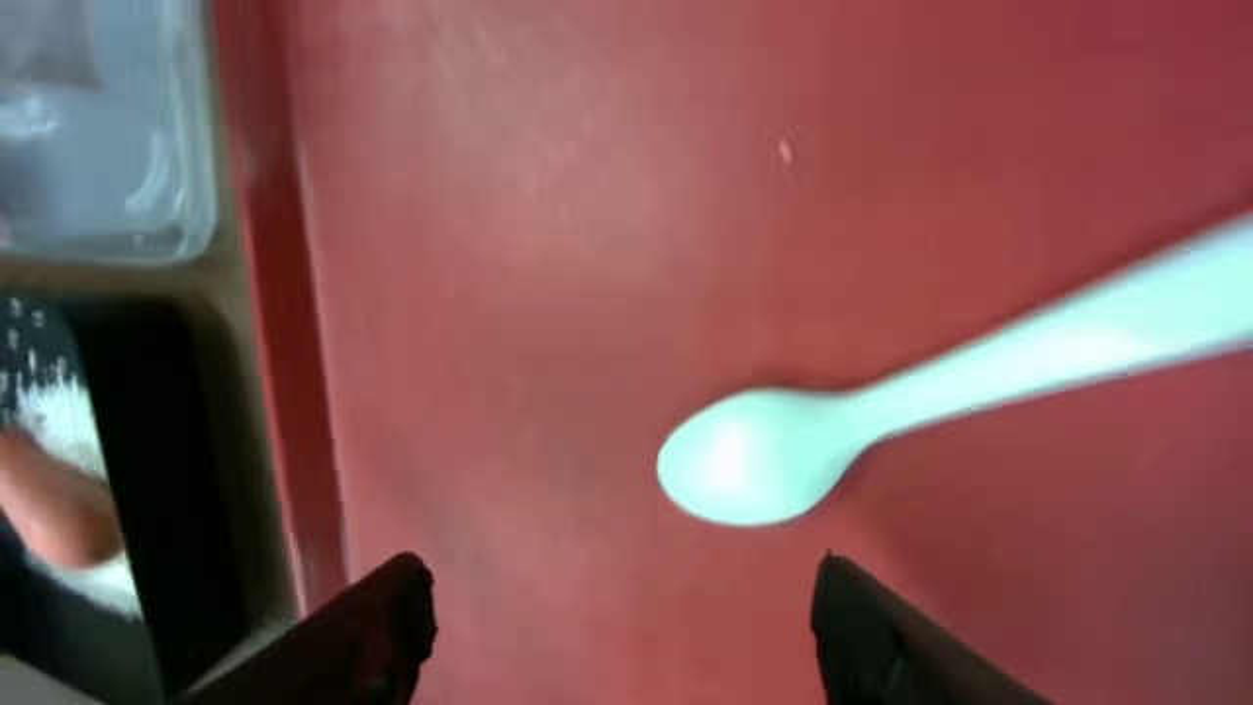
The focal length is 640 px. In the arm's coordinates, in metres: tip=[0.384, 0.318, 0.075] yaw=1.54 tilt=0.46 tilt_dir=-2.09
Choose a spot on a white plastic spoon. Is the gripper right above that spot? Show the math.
White plastic spoon: pixel (754, 461)
Spot straight below the gripper: (737, 431)
Offset right in the picture ≈ 0.005 m
Offset up in the picture ≈ -0.008 m
Picture right, in the arm's axes = (cos(yaw), sin(yaw)) = (cos(1.54), sin(1.54)) = (0.031, 1.000)
Picture up, in the arm's axes = (-sin(yaw), cos(yaw)) = (-1.000, 0.031)
Move = offset right * picture right + offset up * picture up = 0.005 * (0.031, 1.000) + (-0.008) * (-1.000, 0.031) = (0.008, 0.005) m
Target = tip + move = (0.384, 0.318) + (0.008, 0.005) = (0.392, 0.323) m
Length of the move = sqrt(0.008^2 + 0.005^2) = 0.009 m
Lined up (within 0.02 m)? 0.009 < 0.02, so yes
